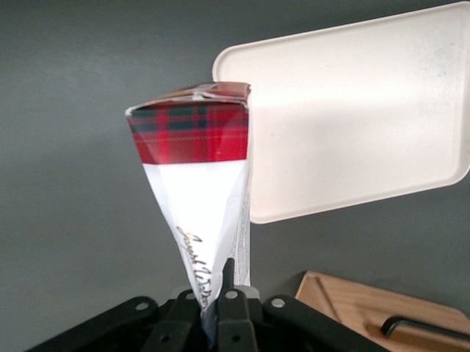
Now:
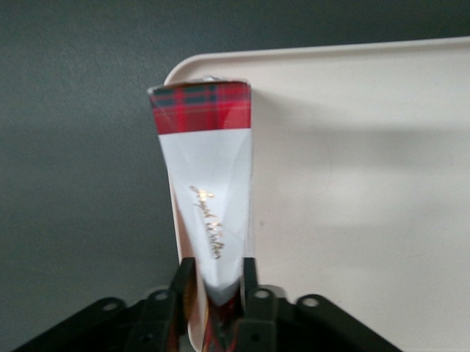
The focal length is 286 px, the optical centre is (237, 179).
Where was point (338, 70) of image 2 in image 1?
[301, 45]
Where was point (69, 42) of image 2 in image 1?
[159, 47]
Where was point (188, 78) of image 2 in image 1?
[226, 59]
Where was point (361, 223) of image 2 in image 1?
[324, 125]
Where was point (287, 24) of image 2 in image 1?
[273, 25]
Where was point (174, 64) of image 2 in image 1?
[217, 52]
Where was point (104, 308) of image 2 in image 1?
on the gripper
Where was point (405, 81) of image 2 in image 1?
[334, 46]
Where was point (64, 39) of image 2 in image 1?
[157, 47]
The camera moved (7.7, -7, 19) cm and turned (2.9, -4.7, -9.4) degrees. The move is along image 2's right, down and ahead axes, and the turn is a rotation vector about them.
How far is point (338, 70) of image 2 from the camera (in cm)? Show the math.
Same point in image 1: (301, 45)
Lens distortion: small
Corrected for the turn = (301, 45) rotated by (-2.9, 4.7, 9.4) degrees = (345, 73)
Shift in x = 345 - 338 = 7 px, too small to triangulate
Estimated depth: about 19.6 cm
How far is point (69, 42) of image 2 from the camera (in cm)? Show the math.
Same point in image 1: (159, 47)
Lens distortion: small
Corrected for the turn = (159, 47) rotated by (-2.9, 4.7, 9.4) degrees = (205, 57)
Shift in x = 205 - 69 = 136 px
Pixels from centre = 205 - 237 = -32 px
Depth = (focal length * move right - pixels from centre * move ahead) / shift = (286 * 7.7 - (-32) * 19) / 136 = (2202.2 - (-608)) / 136 = 2810.2 / 136 = 20.7 cm
